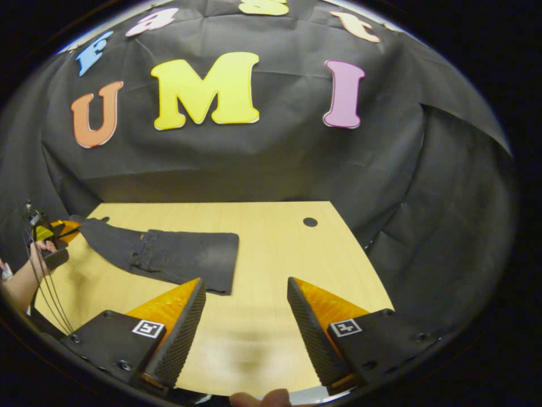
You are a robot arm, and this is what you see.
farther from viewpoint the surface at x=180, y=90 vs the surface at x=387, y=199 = the surface at x=387, y=199
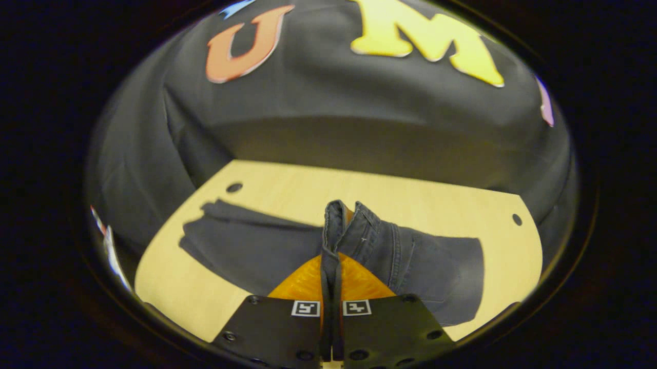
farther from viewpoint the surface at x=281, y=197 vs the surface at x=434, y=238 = the surface at x=281, y=197
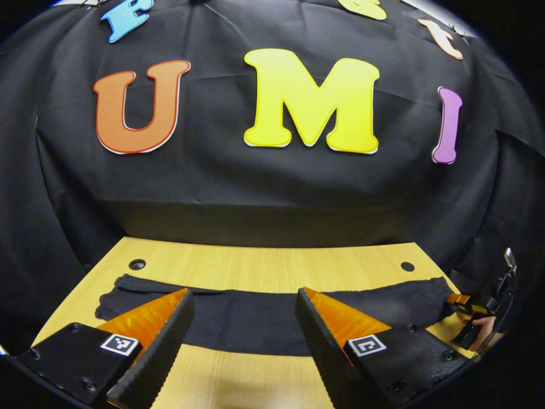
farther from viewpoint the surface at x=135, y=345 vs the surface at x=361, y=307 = the surface at x=361, y=307
